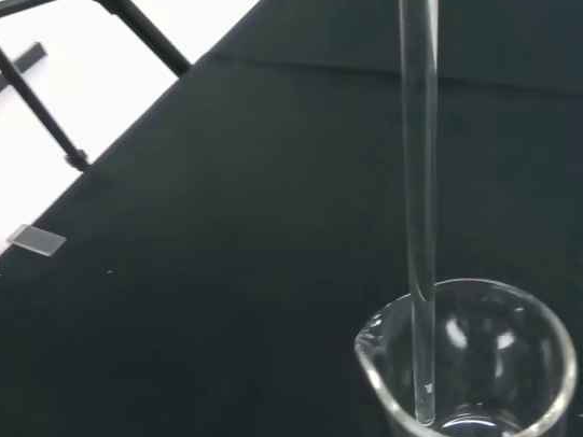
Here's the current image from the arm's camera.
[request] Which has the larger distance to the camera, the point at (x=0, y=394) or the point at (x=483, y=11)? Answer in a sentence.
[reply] The point at (x=483, y=11) is the more distant one.
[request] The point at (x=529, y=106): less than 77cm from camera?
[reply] yes
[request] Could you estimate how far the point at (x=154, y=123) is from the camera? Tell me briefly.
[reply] Maybe 54.8cm.
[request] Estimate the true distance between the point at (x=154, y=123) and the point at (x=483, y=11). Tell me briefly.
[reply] ~28.7cm
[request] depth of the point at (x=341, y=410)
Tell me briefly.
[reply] Approximately 32.6cm.
